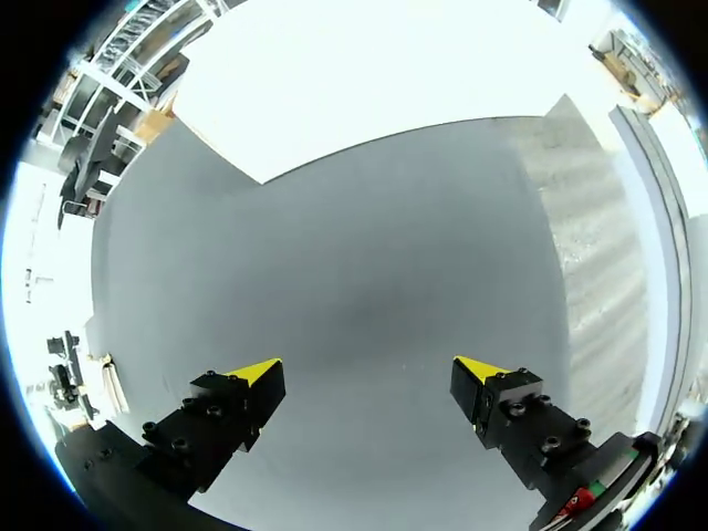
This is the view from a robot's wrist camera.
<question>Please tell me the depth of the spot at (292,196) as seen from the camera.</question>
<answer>Looking through the camera, the spot at (292,196) is about 22.3 cm away.</answer>
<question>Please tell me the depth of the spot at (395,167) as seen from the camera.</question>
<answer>Looking through the camera, the spot at (395,167) is about 21.2 cm away.</answer>
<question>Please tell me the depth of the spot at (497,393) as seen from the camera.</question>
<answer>Looking through the camera, the spot at (497,393) is about 6.3 cm away.</answer>
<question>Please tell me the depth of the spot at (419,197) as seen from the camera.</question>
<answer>Looking through the camera, the spot at (419,197) is about 20.7 cm away.</answer>
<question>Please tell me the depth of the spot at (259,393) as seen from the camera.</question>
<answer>Looking through the camera, the spot at (259,393) is about 8.2 cm away.</answer>
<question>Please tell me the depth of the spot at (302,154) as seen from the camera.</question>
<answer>Looking through the camera, the spot at (302,154) is about 20.7 cm away.</answer>
